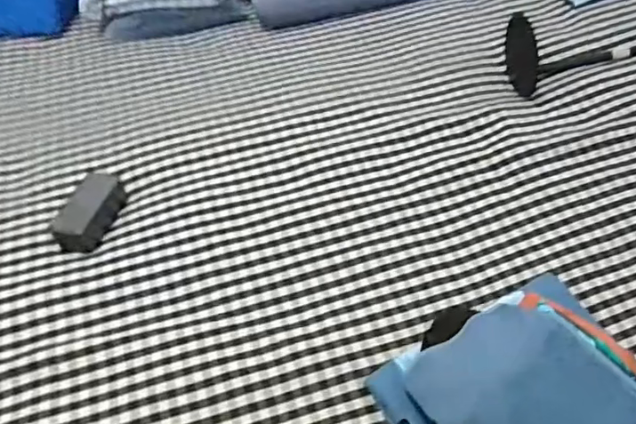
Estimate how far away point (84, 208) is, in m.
0.833
